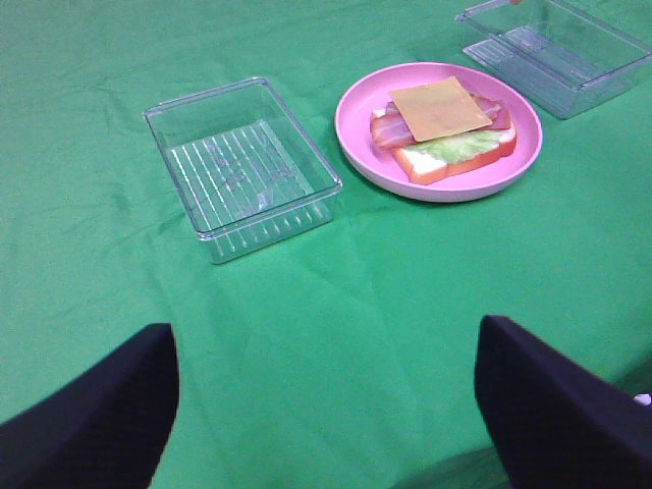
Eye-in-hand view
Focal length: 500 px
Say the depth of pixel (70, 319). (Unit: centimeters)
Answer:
40.8 cm
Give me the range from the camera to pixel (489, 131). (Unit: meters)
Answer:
0.516 m
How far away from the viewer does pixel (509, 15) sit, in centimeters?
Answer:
68.1 cm
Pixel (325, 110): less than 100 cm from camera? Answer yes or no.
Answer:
yes
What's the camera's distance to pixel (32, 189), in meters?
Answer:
0.505 m
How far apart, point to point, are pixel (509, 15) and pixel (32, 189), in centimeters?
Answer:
61.8 cm
